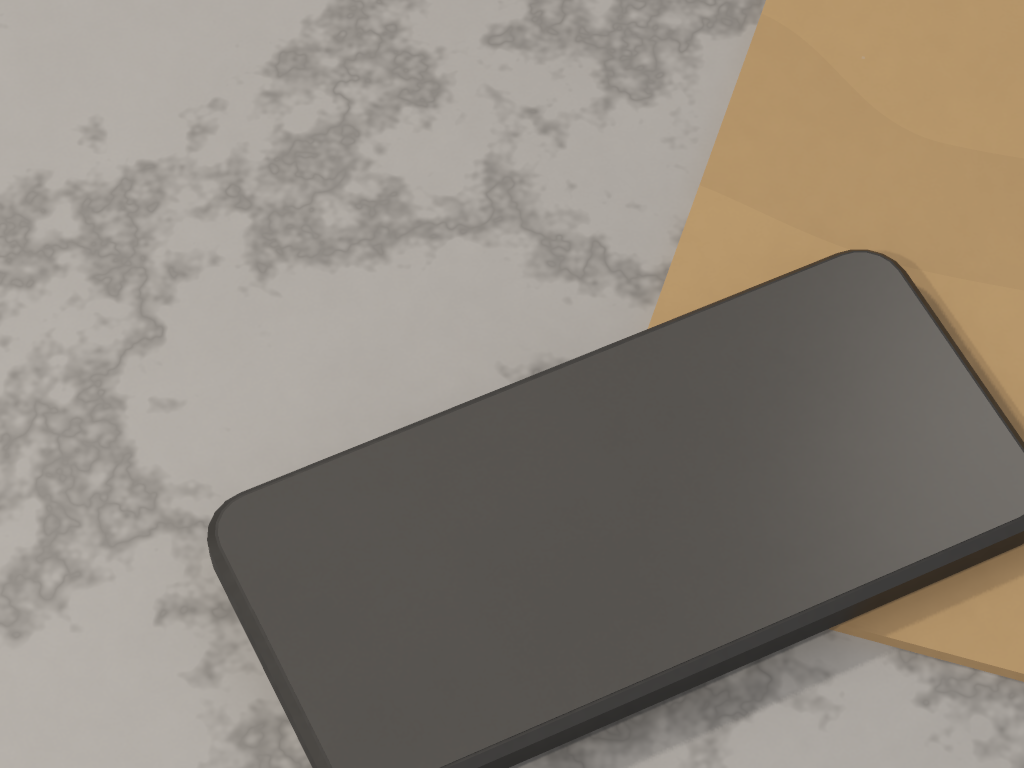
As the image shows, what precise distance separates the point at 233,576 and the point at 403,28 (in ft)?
0.453

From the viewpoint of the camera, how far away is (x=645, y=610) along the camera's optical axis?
529mm

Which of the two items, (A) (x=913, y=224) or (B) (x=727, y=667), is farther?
(A) (x=913, y=224)

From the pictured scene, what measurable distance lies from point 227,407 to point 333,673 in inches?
2.64

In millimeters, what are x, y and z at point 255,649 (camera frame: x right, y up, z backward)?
(-45, -46, -531)

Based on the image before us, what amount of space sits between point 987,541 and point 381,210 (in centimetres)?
13.7

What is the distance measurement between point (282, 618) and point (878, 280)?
0.426ft

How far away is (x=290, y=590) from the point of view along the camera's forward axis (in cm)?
53.2

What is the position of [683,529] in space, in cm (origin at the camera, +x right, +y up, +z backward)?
(3.0, -2.6, -53.8)

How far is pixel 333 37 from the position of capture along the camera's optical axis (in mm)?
618

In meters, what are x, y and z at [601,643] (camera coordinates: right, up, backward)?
(0.015, -0.045, -0.526)

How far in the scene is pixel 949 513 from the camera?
0.540 meters

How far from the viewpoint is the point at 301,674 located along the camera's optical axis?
1.715 feet

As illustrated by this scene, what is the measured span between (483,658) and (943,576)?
8.4 centimetres

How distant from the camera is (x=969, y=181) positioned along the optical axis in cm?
59.2

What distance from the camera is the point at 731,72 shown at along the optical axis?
612 millimetres

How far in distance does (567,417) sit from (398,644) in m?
0.055

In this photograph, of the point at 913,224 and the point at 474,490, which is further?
the point at 913,224

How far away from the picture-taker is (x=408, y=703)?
0.519m

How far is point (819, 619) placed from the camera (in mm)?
530
